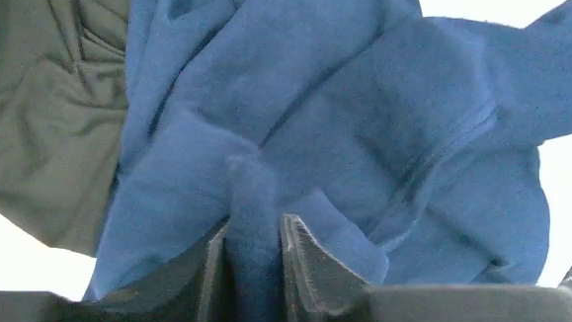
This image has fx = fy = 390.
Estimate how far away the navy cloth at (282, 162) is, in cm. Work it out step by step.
Actual span ≈ 29.9 cm
Opposite edges: (122, 141), (544, 198)
Apparent span = √((544 − 122)² + (198 − 141)²) = 426 px
Distance from the camera = focal length × actual span ÷ apparent span = 390 × 29.9 ÷ 426 = 27.4 cm
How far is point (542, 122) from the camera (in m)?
0.25
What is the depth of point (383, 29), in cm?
23.7
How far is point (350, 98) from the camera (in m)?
0.24
